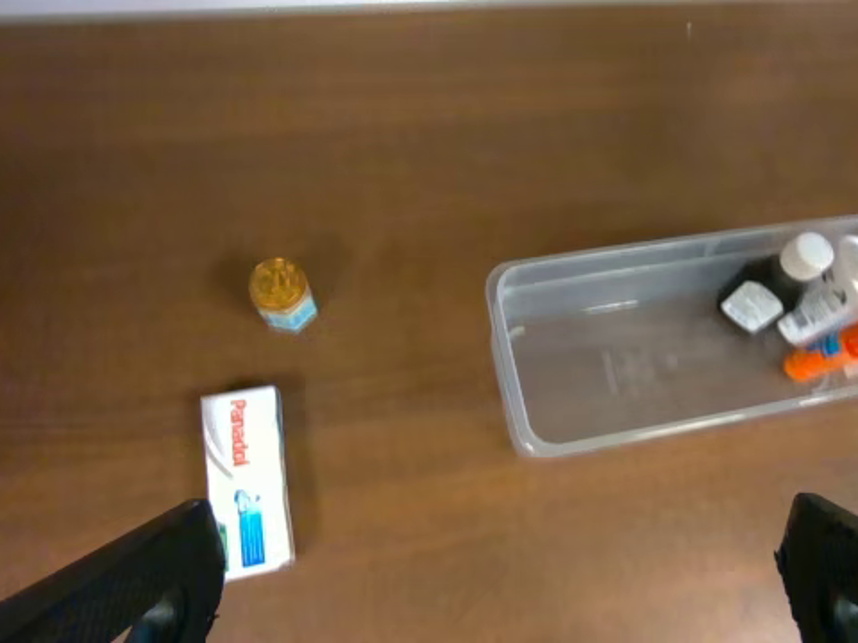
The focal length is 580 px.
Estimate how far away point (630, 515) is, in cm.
44.2
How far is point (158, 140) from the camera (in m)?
0.51
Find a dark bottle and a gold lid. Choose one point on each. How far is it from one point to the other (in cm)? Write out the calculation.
Dark bottle: pixel (762, 293), depth: about 45.2 cm
Gold lid: pixel (277, 286), depth: about 41.9 cm
Gap across the image: about 36.5 cm
Depth gap = 45.2 - 41.9 = 3.3 cm
Total distance = sqrt(gap across the image^2 + depth gap^2) = sqrt(36.5^2 + 3.3^2) = 36.6 cm
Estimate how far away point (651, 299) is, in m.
0.50
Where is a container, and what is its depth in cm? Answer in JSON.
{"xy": [626, 363], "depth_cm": 48.6}
